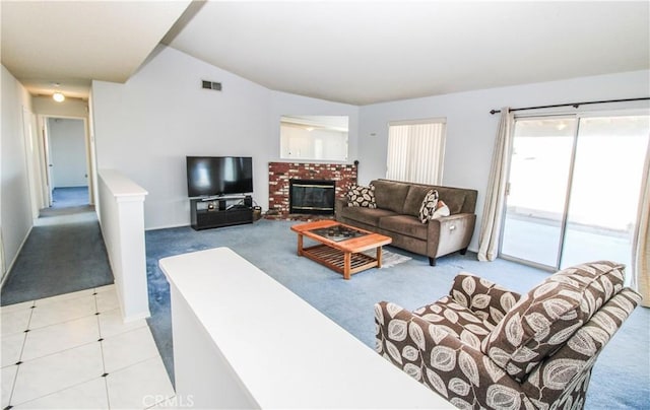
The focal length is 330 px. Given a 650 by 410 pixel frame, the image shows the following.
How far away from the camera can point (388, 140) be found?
21.2 ft

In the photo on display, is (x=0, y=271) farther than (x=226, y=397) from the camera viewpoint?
Yes

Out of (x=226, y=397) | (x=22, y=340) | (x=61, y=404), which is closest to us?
(x=226, y=397)

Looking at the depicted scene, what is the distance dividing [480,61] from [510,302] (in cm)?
302

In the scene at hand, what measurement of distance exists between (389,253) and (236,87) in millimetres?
4197

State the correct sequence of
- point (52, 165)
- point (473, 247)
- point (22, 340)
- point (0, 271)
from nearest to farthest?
1. point (22, 340)
2. point (0, 271)
3. point (473, 247)
4. point (52, 165)

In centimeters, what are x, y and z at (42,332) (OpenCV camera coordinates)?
(-219, 99, 256)

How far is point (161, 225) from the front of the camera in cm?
580

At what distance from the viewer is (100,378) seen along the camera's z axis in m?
2.10

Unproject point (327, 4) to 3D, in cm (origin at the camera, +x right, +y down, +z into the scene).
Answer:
(3, -200, 330)

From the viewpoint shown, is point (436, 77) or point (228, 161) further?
point (228, 161)

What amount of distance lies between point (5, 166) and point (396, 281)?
4.77 m

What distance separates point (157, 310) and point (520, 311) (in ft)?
9.28

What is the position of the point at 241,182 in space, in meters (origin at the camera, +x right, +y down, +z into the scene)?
(-1.59, -0.43, 6.27)

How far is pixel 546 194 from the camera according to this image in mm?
4281

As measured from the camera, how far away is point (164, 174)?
569 cm

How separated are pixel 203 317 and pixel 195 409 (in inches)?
21.1

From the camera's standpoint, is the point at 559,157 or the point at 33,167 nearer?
the point at 559,157

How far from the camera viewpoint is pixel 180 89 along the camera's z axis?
18.5 ft

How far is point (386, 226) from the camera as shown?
4.79 m

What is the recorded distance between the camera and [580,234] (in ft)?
13.3

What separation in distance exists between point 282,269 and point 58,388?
2.31m

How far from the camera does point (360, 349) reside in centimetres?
70
